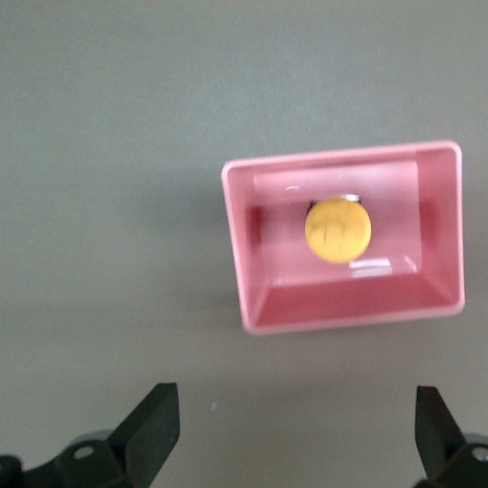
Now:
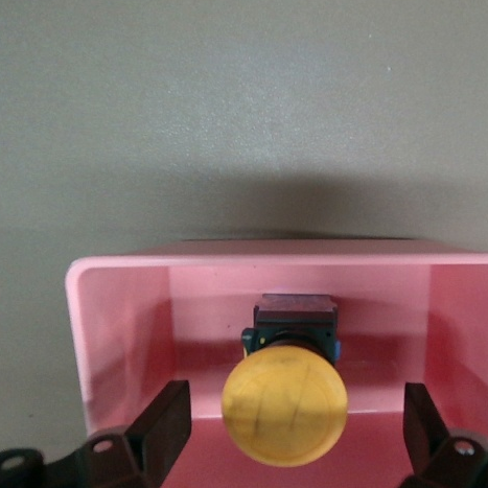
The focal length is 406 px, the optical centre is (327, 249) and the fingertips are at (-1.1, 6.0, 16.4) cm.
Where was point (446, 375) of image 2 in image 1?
[432, 237]
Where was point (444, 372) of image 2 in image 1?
[431, 236]
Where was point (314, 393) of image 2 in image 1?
[352, 217]
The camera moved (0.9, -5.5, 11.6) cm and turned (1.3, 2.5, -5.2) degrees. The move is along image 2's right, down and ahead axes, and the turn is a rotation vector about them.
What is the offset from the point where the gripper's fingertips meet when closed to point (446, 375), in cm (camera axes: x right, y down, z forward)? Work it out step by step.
Same point in image 1: (432, 237)
Lens distortion: small
Corrected for the turn = (432, 237) rotated by (-1.3, -2.5, 5.2) degrees = (414, 255)
Shift in y = 255 - 375 = -120 px
Pixels from centre = 255 - 249 = 6 px
Depth = (focal length * move down - pixels from centre * move ahead) / shift = (406 * (-5.5) - 6 * 11.6) / (-120) = (-2233 - 69.6) / (-120) = -2302.6 / (-120) = 19.2 cm
Right of the camera = (x - centre x) * depth / focal length = (446 - 327) * 19.2 / 406 = 5.6 cm
Down from the camera = (y - centre y) * depth / focal length = (375 - 249) * 19.2 / 406 = 6.0 cm
From the fingertips = (right, down, depth) - fingertips = (5.6, 6.0, 19.2) - (-1.1, 6.0, 16.4) = (6.7, 0.0, 2.8) cm
Between the fingers? no
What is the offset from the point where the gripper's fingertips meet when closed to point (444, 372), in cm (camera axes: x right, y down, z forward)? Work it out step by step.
Same point in image 1: (431, 236)
Lens distortion: small
Corrected for the turn = (431, 236) rotated by (-1.3, -2.5, 5.2) degrees = (413, 254)
Shift in y = 254 - 372 = -118 px
Pixels from centre = 254 - 249 = 5 px
Depth = (focal length * move down - pixels from centre * move ahead) / shift = (406 * (-5.5) - 5 * 11.6) / (-118) = (-2233 - 58) / (-118) = -2291 / (-118) = 19.4 cm
Right of the camera = (x - centre x) * depth / focal length = (444 - 327) * 19.4 / 406 = 5.6 cm
Down from the camera = (y - centre y) * depth / focal length = (372 - 249) * 19.4 / 406 = 5.9 cm
From the fingertips = (right, down, depth) - fingertips = (5.6, 5.9, 19.4) - (-1.1, 6.0, 16.4) = (6.7, -0.1, 3.0) cm
Between the fingers? no
